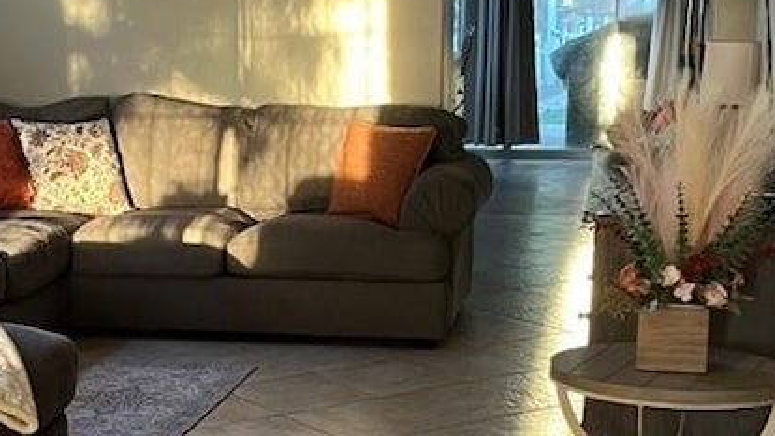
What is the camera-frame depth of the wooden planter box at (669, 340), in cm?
298.6
